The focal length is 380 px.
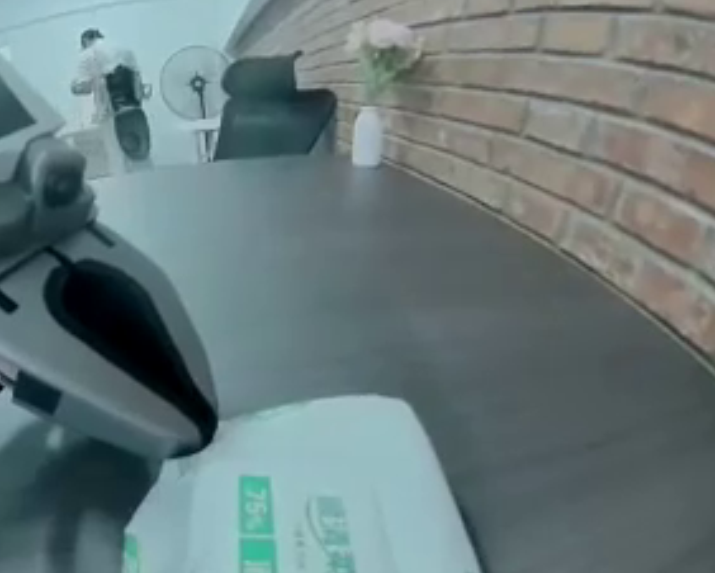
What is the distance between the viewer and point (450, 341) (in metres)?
0.290

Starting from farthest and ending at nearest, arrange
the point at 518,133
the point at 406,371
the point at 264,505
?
the point at 518,133, the point at 406,371, the point at 264,505

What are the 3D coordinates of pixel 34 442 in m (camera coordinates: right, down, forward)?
(-0.185, 0.080, 0.157)

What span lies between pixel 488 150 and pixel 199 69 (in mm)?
3597

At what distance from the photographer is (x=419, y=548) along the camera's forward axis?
104mm

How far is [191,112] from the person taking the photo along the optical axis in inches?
134.60

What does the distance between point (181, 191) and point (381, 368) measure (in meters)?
0.578

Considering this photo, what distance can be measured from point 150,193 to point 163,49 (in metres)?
3.620

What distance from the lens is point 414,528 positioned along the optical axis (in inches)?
4.31

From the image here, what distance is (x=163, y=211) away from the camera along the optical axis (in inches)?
21.80

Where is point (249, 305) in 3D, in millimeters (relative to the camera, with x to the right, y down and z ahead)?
(-89, 14, 312)

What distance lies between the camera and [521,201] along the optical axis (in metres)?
0.577

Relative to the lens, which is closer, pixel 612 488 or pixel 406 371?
pixel 612 488

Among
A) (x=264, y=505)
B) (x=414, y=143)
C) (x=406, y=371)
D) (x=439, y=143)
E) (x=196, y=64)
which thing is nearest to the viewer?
(x=264, y=505)

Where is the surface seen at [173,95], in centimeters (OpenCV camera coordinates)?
(-160.5, -187.1, 331.0)

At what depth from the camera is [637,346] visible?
320 millimetres

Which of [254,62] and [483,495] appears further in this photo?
[254,62]

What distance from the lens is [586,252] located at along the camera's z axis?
0.469m

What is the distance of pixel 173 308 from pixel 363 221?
1.251 feet

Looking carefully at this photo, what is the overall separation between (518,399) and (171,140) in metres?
3.933

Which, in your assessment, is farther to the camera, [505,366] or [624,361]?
[624,361]

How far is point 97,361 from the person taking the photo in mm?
117

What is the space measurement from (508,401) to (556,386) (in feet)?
0.154
